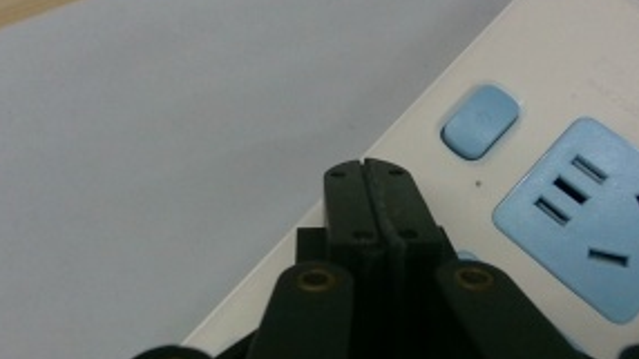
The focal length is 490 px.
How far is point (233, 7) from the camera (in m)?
0.175
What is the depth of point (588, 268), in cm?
10.1
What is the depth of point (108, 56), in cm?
17.7
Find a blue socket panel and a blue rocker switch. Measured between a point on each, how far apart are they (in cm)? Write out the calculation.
Blue socket panel: at (608, 219), depth ≈ 10.3 cm
Blue rocker switch: at (481, 121), depth ≈ 11.3 cm
Gap in the image plane ≈ 3.3 cm
Depth gap = 11.3 - 10.3 = 1.0 cm
Total distance = √(gap in the image plane² + depth gap²) = √(3.3² + 1.0²) = 3.4 cm
